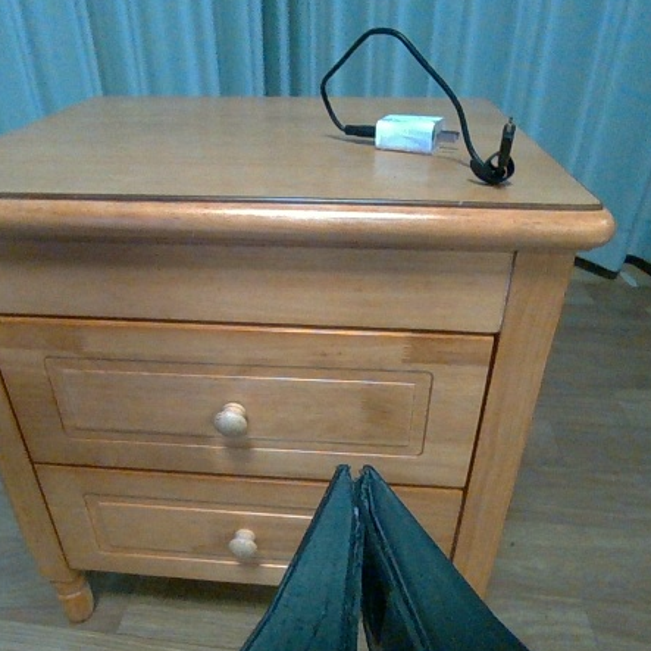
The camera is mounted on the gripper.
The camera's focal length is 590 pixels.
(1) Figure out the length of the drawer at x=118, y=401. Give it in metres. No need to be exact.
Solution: 0.37 metres
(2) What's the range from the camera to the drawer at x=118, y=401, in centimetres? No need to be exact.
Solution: 46 centimetres
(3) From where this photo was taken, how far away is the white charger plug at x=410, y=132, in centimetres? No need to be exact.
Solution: 46 centimetres
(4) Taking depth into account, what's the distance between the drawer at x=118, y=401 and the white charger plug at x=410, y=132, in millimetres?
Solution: 312 millimetres
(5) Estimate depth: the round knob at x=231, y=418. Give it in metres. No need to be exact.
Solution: 0.44 metres
